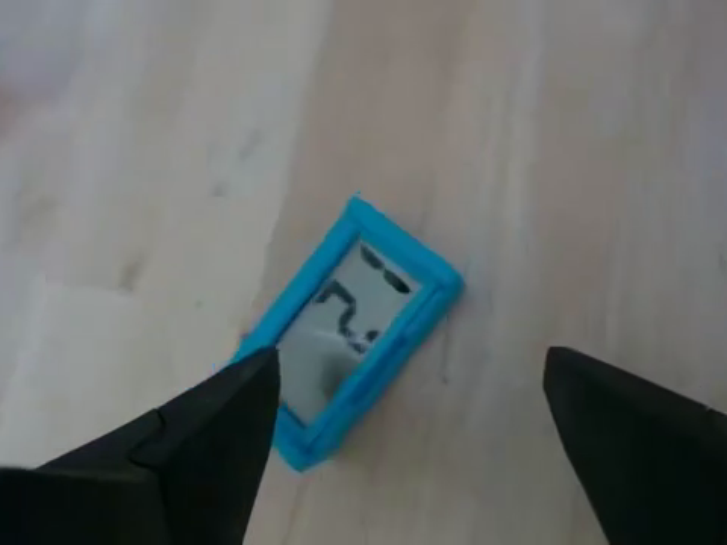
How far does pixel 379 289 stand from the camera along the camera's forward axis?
0.122 metres

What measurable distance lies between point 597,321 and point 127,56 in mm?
186

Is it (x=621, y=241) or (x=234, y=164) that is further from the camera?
(x=234, y=164)

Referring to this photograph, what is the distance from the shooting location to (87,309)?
0.551 feet

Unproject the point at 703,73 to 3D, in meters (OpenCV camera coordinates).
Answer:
(0.082, -0.048, 0.117)

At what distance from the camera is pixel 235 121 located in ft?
0.533

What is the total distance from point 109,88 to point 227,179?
0.233 feet

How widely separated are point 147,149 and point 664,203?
0.527ft

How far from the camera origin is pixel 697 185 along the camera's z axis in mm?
113

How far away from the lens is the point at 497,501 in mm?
115

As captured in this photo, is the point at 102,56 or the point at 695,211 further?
the point at 102,56

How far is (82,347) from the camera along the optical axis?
0.166 meters

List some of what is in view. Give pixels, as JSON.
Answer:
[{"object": "clear window", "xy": [359, 321]}]

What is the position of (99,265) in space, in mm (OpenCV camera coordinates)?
(-92, -2, 170)

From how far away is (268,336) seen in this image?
127mm

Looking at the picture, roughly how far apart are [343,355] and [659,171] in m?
0.088

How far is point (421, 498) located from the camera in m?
0.120

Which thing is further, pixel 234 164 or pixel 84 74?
pixel 84 74
